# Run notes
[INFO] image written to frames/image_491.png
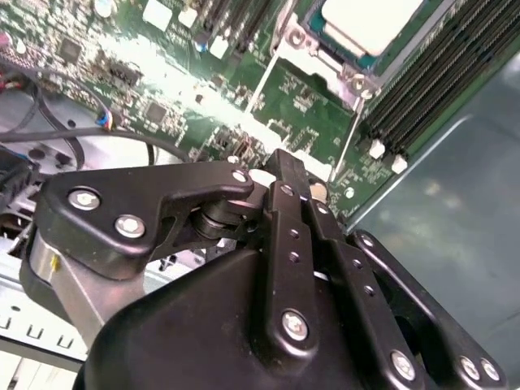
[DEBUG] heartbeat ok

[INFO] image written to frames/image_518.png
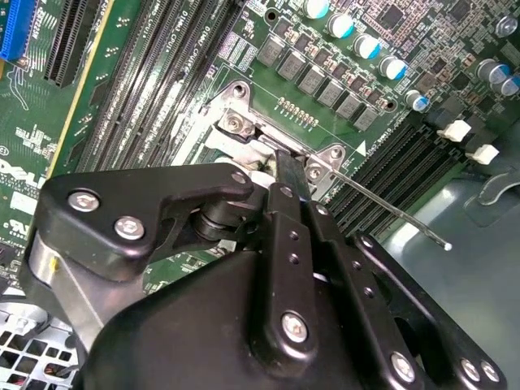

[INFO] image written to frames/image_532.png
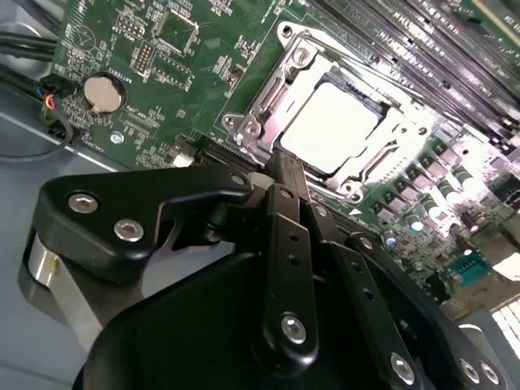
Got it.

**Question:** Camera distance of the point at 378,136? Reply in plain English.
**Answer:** The point at 378,136 has a depth from the camera of 7 inches.

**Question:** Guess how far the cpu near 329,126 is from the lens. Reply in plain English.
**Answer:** The cpu near 329,126 lies at roughly 7 inches from the camera.

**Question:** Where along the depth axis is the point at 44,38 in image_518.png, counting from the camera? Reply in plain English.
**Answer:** The z-distance from the camera to the point at 44,38 in image_518.png is 5 inches.

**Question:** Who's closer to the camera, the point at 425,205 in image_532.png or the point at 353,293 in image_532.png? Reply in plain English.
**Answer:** Looking at the point at 425,205 in image_532.png and the point at 353,293 in image_532.png, the camera sits closer to the point at 353,293 in image_532.png.

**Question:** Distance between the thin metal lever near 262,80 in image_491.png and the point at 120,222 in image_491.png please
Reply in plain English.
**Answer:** A straight line from the thin metal lever near 262,80 in image_491.png to the point at 120,222 in image_491.png would be 6 inches long.

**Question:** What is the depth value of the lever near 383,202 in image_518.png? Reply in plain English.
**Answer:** From where the picture was taken, the lever near 383,202 in image_518.png is about 7 inches away.

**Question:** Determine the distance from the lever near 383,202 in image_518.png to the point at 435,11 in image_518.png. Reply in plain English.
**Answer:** The vector from the lever near 383,202 in image_518.png to the point at 435,11 in image_518.png has a length of 4 inches.

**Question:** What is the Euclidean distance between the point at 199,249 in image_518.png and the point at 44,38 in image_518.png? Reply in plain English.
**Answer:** The straight-line distance between the point at 199,249 in image_518.png and the point at 44,38 in image_518.png is 4 inches.

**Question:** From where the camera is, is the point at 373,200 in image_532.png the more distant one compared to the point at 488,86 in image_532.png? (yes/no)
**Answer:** Yes.

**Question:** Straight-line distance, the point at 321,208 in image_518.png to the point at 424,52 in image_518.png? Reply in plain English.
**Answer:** The real-world distance between the point at 321,208 in image_518.png and the point at 424,52 in image_518.png is approximately 3 inches.

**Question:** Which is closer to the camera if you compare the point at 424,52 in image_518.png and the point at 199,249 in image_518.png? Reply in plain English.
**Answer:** Between the point at 424,52 in image_518.png and the point at 199,249 in image_518.png, the one closer to the camera is the point at 199,249 in image_518.png.

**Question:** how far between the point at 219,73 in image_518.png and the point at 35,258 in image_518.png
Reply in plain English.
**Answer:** Taking depth into account, the point at 219,73 in image_518.png and the point at 35,258 in image_518.png are 4 inches apart.

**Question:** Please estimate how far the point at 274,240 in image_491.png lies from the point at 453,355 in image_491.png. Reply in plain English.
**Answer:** The 3D distance between the point at 274,240 in image_491.png and the point at 453,355 in image_491.png comes to 2 inches.

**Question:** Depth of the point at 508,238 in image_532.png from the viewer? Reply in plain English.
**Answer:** The estimated depth of the point at 508,238 in image_532.png from the camera is 8 inches.

